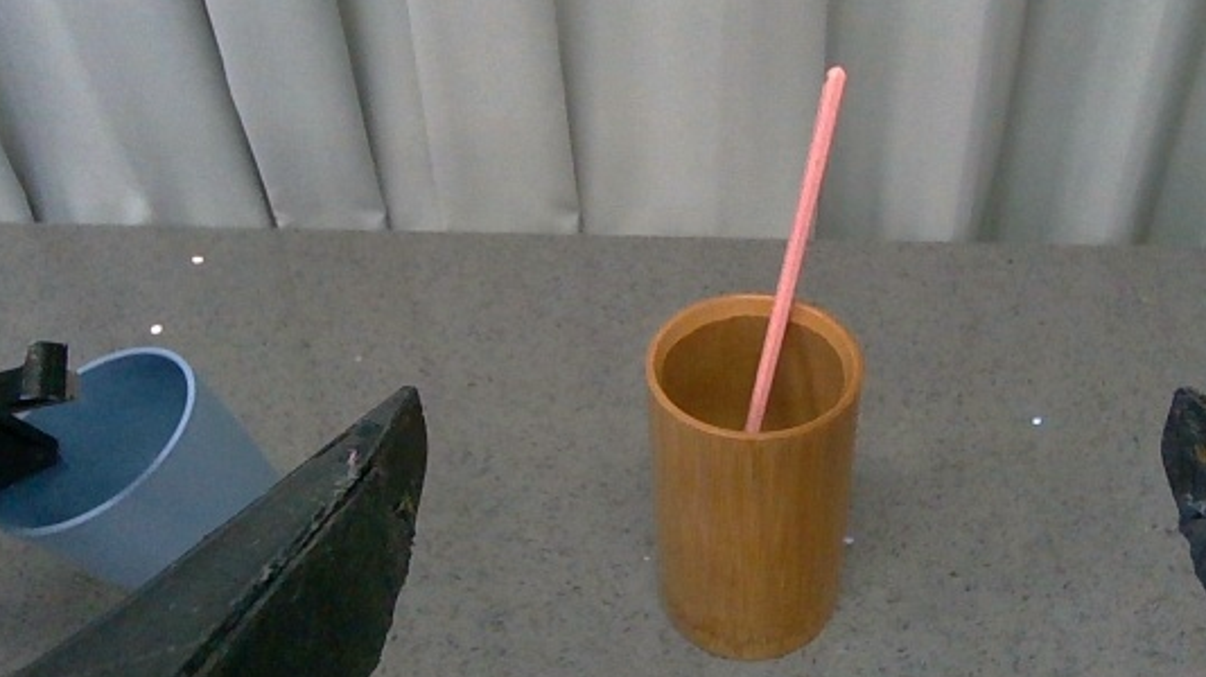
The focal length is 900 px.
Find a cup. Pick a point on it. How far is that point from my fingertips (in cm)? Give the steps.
Where the fingertips would meet: at (773, 411), depth: about 10.0 cm
Cup: at (750, 504), depth: about 32.3 cm
Ahead = object depth - fingertip depth = 32.3 - 10.0 = 22.3 cm
Right of the fingertips: about 0.9 cm
Down from the fingertips: about 8.4 cm
Distance = sqrt(ahead^2 + right^2 + down^2) = sqrt(22.3^2 + 0.9^2 + 8.4^2) = 23.8 cm
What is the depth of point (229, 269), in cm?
61.3
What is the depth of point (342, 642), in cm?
8.1
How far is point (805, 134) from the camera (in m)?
0.614
